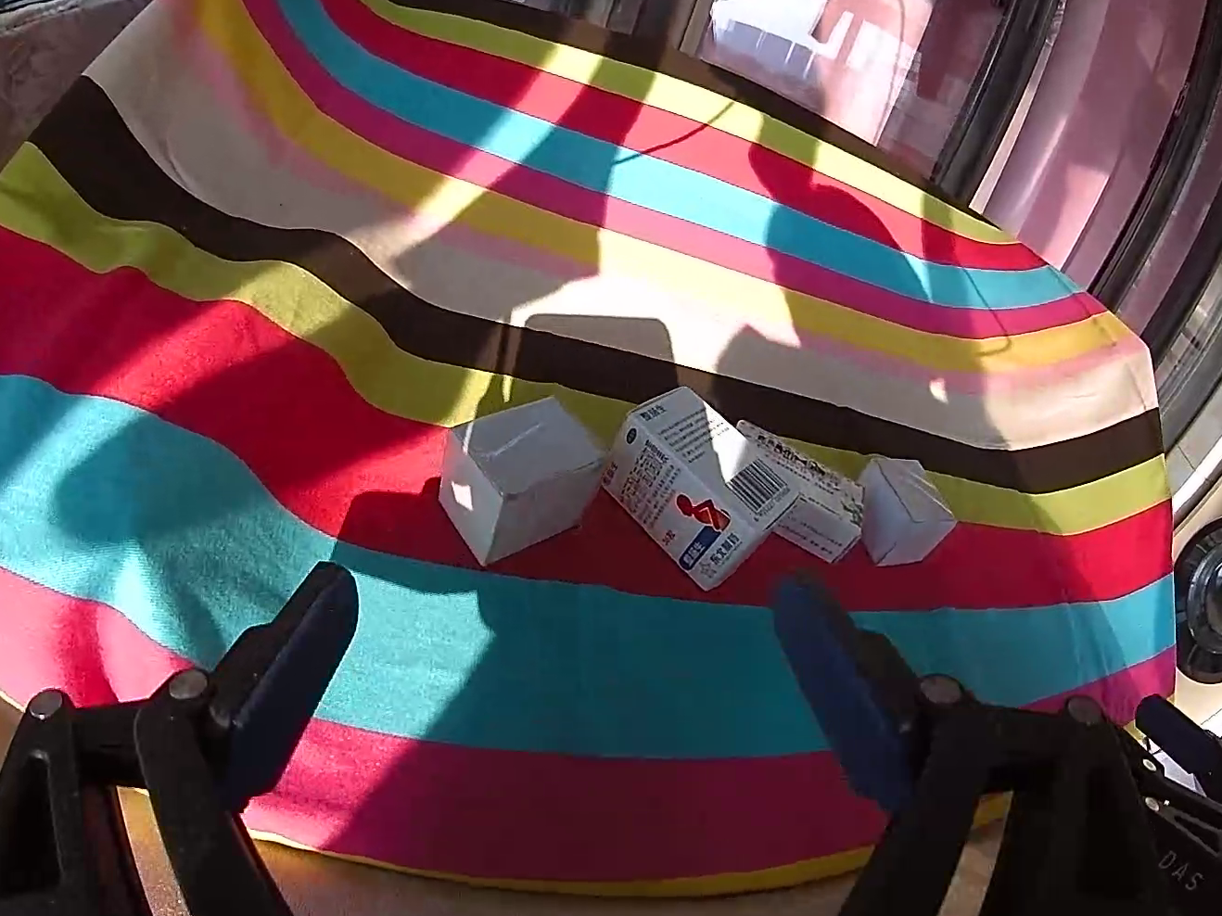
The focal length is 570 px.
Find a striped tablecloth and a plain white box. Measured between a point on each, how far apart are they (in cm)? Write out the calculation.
Striped tablecloth: at (188, 426), depth ≈ 14.3 cm
Plain white box: at (517, 491), depth ≈ 17.2 cm
Gap across the image ≈ 10.0 cm
Depth gap = 17.2 − 14.3 = 2.9 cm
Distance = √(gap across the image² + depth gap²) = √(10.0² + 2.9²) = 10.4 cm
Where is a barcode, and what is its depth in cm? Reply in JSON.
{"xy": [757, 486], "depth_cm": 20.2}
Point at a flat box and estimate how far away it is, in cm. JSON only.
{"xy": [814, 505], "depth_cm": 22.8}
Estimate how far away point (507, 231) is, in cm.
36.1
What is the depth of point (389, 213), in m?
0.321
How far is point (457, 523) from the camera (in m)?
0.199
